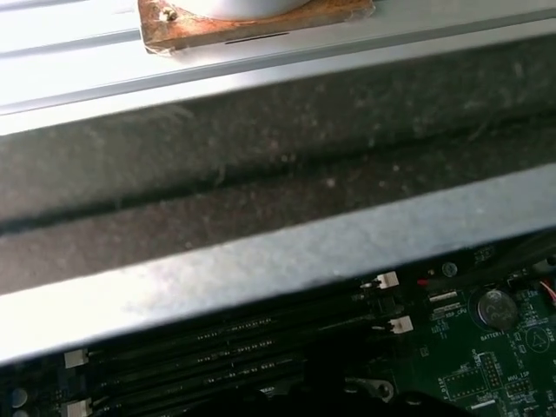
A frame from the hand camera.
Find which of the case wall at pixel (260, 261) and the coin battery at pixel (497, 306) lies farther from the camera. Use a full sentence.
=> Between the coin battery at pixel (497, 306) and the case wall at pixel (260, 261), the one that lies farther from the camera is the coin battery.
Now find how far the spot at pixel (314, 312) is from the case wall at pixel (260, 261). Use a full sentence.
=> In the real scene, the case wall at pixel (260, 261) and the spot at pixel (314, 312) are separated by 14.9 cm, point to point.
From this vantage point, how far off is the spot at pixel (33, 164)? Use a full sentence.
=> The spot at pixel (33, 164) has a depth from the camera of 2.8 cm.
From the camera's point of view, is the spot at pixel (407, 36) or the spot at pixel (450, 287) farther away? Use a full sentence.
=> Measured from the camera, the farther of the spot at pixel (450, 287) and the spot at pixel (407, 36) is the spot at pixel (407, 36).
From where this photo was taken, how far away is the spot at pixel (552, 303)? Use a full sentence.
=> Along the camera's viewing axis, the spot at pixel (552, 303) is 17.8 cm out.
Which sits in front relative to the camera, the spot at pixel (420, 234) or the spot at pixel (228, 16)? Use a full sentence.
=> Of the spot at pixel (420, 234) and the spot at pixel (228, 16), the camera is closer to the spot at pixel (420, 234).
